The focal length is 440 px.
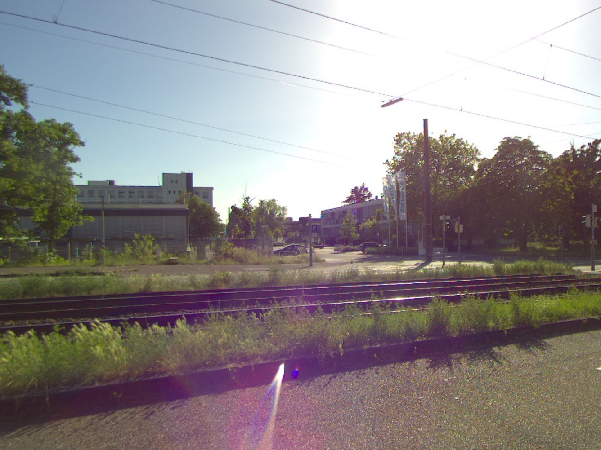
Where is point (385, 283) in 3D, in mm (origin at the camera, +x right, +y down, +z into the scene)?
(2723, 1786, 13834)

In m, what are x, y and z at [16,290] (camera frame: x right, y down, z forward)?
(-6.41, 1.44, 10.71)

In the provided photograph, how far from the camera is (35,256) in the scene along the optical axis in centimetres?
2378

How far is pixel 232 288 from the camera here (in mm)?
12357

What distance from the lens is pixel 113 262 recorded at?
2317cm

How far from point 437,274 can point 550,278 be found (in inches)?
160

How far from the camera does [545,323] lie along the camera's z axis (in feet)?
21.9

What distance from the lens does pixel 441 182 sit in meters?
58.8

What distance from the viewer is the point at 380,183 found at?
198ft

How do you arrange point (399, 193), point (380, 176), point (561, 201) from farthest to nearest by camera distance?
point (380, 176)
point (399, 193)
point (561, 201)

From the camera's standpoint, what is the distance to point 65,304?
33.2 feet

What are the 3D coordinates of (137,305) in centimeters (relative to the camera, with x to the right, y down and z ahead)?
(-331, 159, 941)

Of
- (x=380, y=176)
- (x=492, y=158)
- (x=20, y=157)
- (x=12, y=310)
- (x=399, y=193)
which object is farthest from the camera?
(x=380, y=176)

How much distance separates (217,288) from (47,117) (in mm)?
18678

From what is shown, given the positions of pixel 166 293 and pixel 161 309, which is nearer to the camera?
pixel 161 309

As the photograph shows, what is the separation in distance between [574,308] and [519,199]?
39970 mm

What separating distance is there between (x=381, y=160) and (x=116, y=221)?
128 feet

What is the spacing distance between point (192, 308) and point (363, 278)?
6.92 metres

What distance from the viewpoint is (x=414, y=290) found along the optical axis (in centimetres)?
1145

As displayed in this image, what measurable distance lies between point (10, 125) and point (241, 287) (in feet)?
66.0

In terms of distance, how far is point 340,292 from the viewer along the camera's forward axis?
11377mm

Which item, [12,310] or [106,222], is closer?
[12,310]

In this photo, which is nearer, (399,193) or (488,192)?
(488,192)
